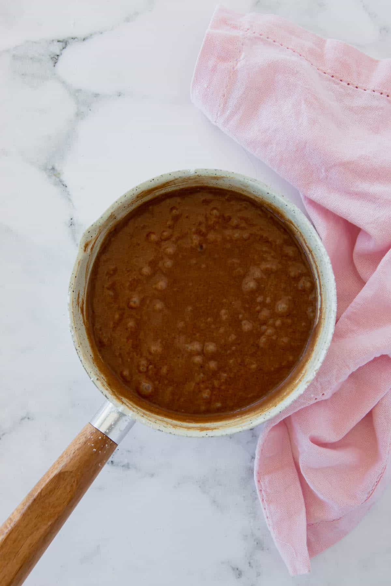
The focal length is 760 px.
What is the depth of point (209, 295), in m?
0.501
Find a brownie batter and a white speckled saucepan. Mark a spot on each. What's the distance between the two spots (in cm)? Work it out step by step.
Brownie batter: pixel (200, 301), depth ≈ 50.1 cm
White speckled saucepan: pixel (306, 244), depth ≈ 51.0 cm
Offset across the image ≈ 8.1 cm
Depth offset = 51.0 - 50.1 = 0.9 cm
Distance = sqrt(offset across the image^2 + depth offset^2) = sqrt(8.1^2 + 0.9^2) = 8.1 cm
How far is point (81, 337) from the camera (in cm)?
50.0
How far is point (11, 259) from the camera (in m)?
0.565
